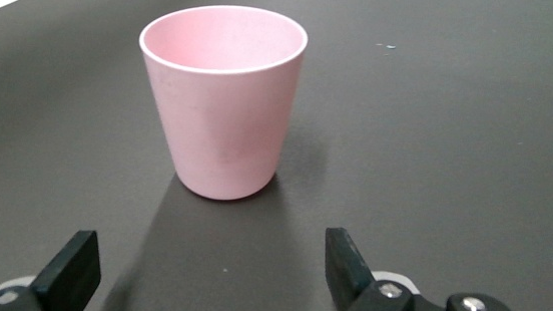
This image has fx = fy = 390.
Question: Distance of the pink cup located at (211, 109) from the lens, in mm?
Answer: Somewhere near 159 mm.

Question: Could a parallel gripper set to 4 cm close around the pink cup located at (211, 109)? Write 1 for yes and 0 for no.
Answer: 0

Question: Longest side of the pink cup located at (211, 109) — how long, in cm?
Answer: I'd guess 9.8 cm.

